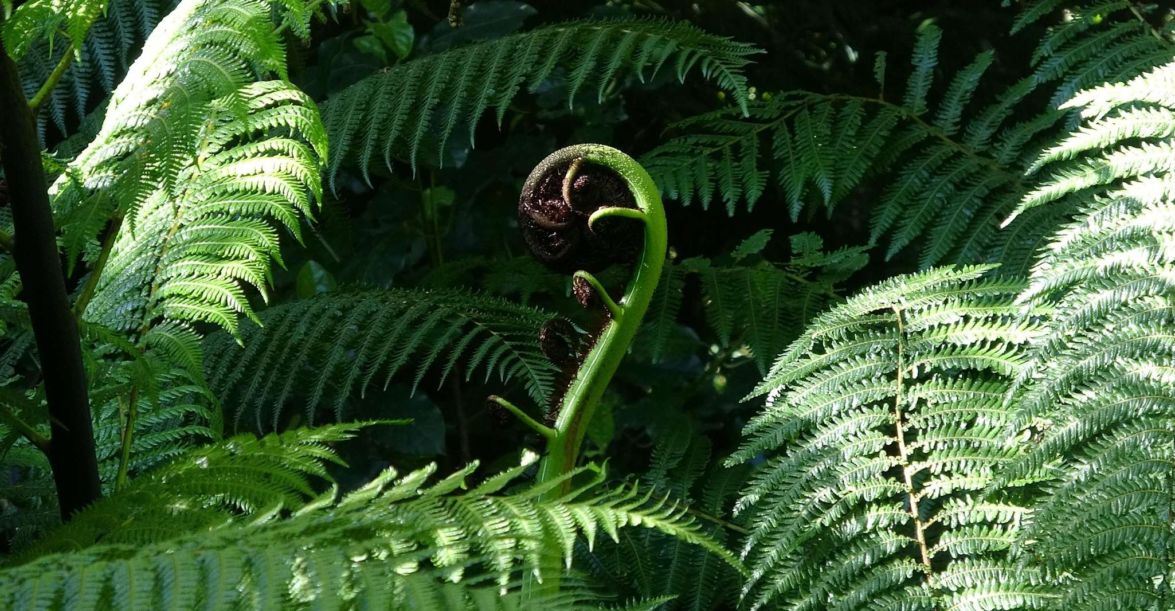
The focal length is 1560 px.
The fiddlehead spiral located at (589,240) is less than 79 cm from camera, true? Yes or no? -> No
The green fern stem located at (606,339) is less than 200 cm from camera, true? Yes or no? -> Yes
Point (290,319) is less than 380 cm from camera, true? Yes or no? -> Yes
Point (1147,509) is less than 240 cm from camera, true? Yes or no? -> Yes
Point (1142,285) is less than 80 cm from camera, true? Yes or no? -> No
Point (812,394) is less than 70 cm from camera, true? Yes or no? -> No
